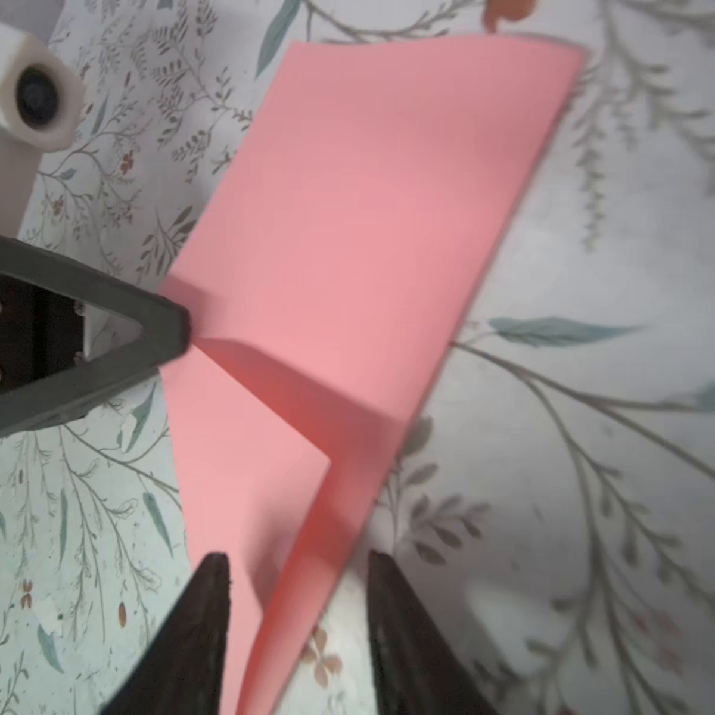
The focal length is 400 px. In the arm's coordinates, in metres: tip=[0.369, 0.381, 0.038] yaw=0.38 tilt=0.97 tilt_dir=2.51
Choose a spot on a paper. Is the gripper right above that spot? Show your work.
Paper: at (327, 271)
Where the gripper would land: (338, 563)
Error right in the image ~ 0.004 m
Error up in the image ~ 0.078 m
Image right, in the arm's axes = (cos(yaw), sin(yaw)) = (cos(0.38), sin(0.38)) = (0.929, 0.371)
Image up, in the arm's axes = (-sin(yaw), cos(yaw)) = (-0.371, 0.929)
Move = error right * image right + error up * image up = 0.004 * (0.929, 0.371) + 0.078 * (-0.371, 0.929) = (-0.025, 0.074) m
New position = tip + move = (0.369, 0.381) + (-0.025, 0.074) = (0.344, 0.455) m
Length of the move = sqrt((-0.025)**2 + 0.074**2) = 0.078 m
Lined up (within 0.02 m)? 0.078 >= 0.02, so no
